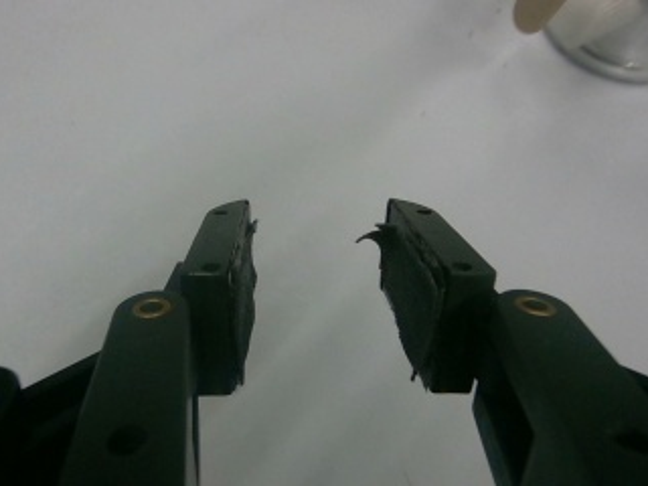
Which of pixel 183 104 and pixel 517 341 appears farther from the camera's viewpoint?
pixel 183 104

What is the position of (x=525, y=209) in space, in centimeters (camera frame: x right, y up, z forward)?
(8.1, 1.4, 18.6)

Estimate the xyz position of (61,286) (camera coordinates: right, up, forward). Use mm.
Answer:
(-93, -15, 147)

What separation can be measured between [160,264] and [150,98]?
0.074 metres

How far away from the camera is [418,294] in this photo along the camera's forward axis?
0.088m

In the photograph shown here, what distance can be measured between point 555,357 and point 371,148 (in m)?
0.133

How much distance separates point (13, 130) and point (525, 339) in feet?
0.631

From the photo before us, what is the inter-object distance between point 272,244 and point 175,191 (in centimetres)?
4.3

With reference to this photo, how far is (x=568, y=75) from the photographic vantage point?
213mm

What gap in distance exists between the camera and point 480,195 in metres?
0.185

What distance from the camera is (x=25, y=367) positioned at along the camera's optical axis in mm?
137

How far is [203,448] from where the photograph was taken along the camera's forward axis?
13.7cm

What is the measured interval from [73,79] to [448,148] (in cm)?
16.1

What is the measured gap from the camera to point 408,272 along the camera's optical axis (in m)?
0.093

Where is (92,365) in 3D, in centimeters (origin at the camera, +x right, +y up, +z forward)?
(-3.5, -1.9, 6.4)

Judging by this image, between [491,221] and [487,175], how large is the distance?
0.021 metres

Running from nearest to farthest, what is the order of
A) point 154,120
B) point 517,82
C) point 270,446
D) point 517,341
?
point 517,341
point 270,446
point 154,120
point 517,82

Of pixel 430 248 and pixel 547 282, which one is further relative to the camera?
pixel 547 282

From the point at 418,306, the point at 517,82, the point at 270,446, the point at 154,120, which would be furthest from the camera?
the point at 517,82

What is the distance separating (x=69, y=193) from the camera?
16.0 centimetres

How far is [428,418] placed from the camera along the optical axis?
5.94 inches

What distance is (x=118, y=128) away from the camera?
0.172 metres

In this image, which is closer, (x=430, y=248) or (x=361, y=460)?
(x=430, y=248)
